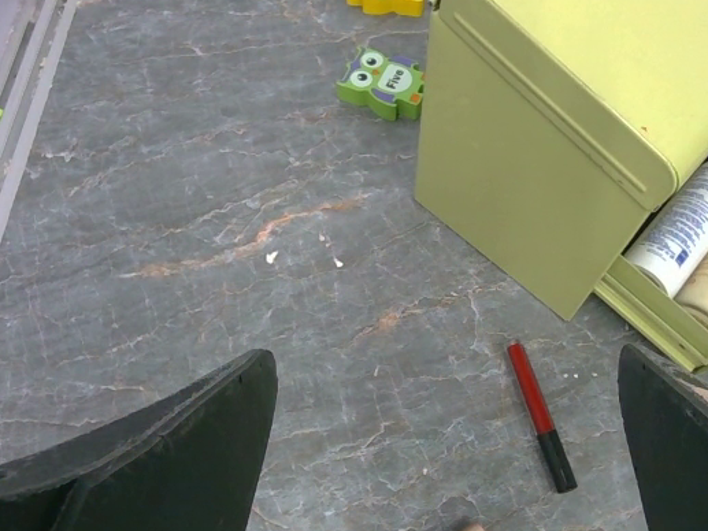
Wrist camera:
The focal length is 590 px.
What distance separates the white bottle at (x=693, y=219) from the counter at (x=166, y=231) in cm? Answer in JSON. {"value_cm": 37.0}
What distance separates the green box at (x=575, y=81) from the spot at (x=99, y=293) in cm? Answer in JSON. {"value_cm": 33.6}
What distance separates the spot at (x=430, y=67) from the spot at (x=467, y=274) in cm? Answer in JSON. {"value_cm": 15.5}
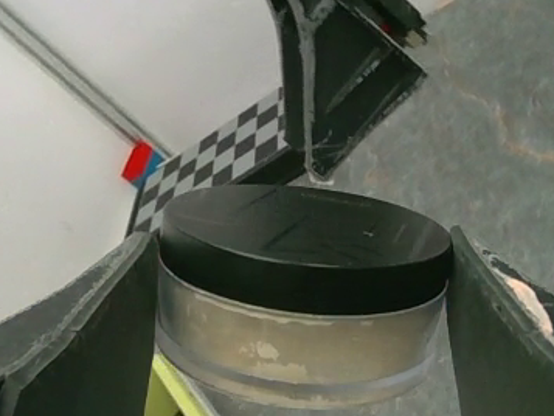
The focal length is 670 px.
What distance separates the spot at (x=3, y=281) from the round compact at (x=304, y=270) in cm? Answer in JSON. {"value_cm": 82.8}
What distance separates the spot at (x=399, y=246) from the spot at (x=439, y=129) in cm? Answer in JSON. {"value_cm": 56.6}
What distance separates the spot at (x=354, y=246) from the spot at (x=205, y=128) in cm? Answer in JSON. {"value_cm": 97.2}
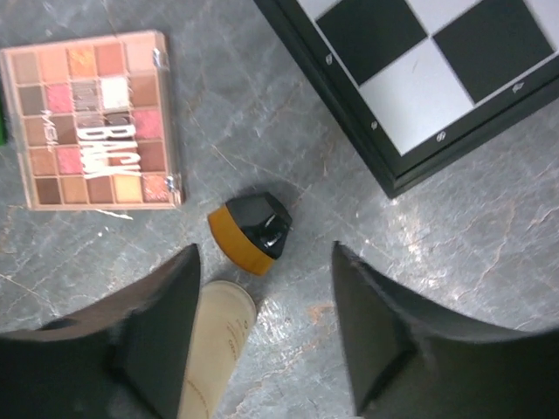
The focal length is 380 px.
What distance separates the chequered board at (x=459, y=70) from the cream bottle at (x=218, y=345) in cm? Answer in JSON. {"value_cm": 16.7}
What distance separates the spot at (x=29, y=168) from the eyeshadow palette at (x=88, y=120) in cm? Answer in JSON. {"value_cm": 5.7}
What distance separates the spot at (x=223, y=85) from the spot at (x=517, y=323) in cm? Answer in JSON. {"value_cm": 21.7}
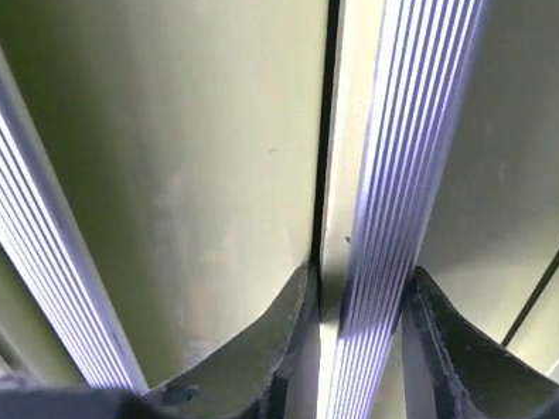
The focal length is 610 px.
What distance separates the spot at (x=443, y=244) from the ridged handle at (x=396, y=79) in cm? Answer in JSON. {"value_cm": 6.1}
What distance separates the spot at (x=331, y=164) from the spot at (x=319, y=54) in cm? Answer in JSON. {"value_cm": 2.0}
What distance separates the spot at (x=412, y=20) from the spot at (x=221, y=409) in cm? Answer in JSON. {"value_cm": 5.3}
